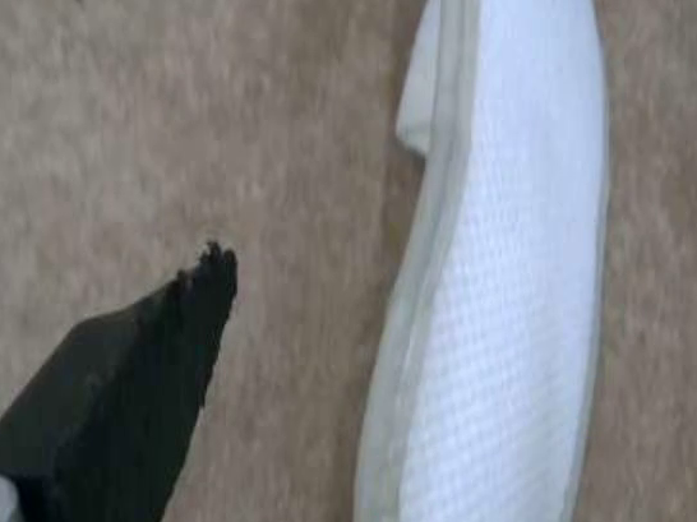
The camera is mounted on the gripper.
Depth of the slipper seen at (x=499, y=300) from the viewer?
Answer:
17.2 cm.
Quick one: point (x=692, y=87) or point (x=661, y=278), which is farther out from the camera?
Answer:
Point (x=692, y=87).
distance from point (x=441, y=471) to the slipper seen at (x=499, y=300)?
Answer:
4.1 cm.
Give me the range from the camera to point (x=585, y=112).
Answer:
21.6 cm.
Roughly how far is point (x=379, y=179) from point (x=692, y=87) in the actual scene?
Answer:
17.4 cm.
